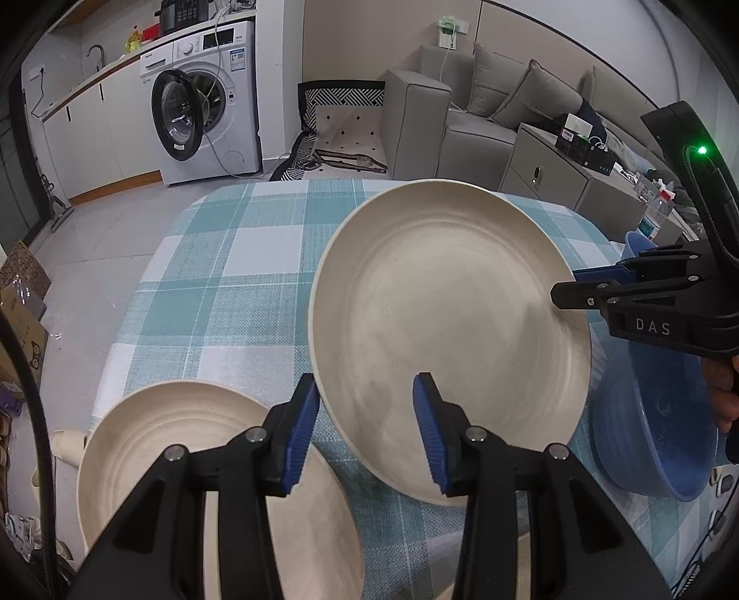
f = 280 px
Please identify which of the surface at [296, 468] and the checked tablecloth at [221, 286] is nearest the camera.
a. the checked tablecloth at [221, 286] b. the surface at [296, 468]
b
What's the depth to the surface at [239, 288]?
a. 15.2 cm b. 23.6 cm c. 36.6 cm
b
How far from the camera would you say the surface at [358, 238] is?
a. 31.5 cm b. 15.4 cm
b
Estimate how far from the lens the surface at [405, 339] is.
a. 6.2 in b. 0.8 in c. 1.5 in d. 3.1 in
a
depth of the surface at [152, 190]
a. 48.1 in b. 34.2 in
a
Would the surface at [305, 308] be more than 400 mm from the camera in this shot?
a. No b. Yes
a
